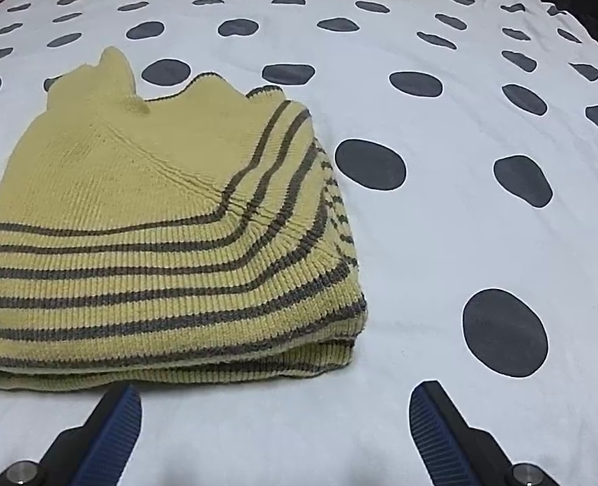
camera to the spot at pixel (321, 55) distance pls 49.7cm
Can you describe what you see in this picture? A folded yellow-green knitted garment with dark stripes lies on a white cloth with dark spots, and my two gripper fingers show at the bottom edge.
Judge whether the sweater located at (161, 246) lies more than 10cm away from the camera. yes
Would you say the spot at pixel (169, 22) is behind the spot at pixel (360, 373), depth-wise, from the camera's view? yes
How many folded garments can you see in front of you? I can see one folded garment.
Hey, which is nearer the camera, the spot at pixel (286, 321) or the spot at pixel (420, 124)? the spot at pixel (286, 321)
